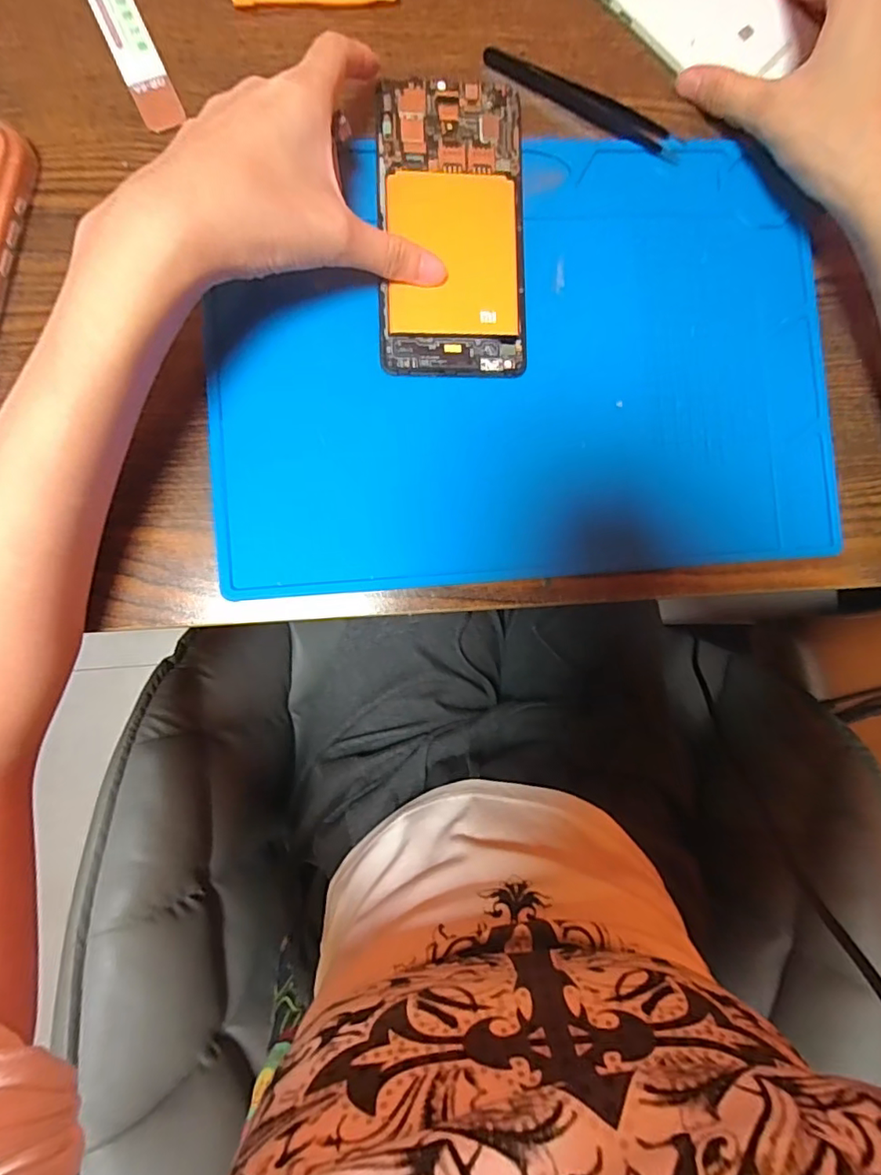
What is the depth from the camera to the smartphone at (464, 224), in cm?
27.7
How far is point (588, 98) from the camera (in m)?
0.288
